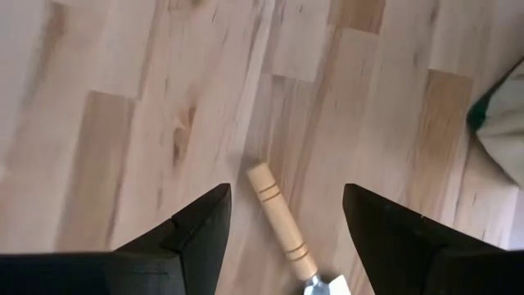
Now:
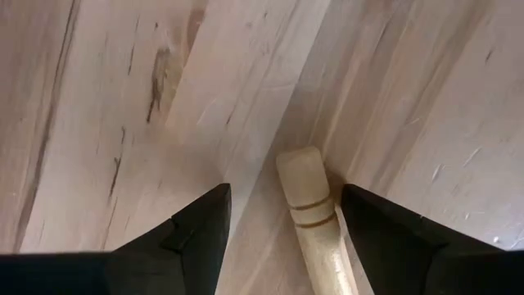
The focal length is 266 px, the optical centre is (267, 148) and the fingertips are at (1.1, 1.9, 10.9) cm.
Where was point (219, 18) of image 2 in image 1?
[204, 109]
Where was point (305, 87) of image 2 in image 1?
[251, 135]
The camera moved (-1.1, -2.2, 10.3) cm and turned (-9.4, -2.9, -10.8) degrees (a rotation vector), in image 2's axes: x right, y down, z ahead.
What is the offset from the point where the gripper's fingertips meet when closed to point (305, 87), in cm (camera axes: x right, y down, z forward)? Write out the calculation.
In image 1: (251, 135)
Lens distortion: small
With the camera's turn undone = (251, 135) rotated by (9.4, 2.9, 10.8) degrees = (271, 89)
Parallax in x = 271 - 305 = -34 px
Pixels from centre = 271 - 267 = 4 px
Depth = (focal length * move right - pixels from centre * move ahead) / parallax = (266 * (-1.1) - 4 * 10.3) / (-34) = (-292.6 - 41.2) / (-34) = -333.8 / (-34) = 9.8 cm
Right of the camera = (x - centre x) * depth / focal length = (305 - 267) * 9.8 / 266 = 1.4 cm
Down from the camera = (y - centre y) * depth / focal length = (87 - 148) * 9.8 / 266 = -2.2 cm
Offset = (right, down, depth) - fingertips = (1.4, -2.2, 9.8) - (1.1, 1.9, 10.9) = (0.3, -4.1, -1.1) cm
Between the fingers? no
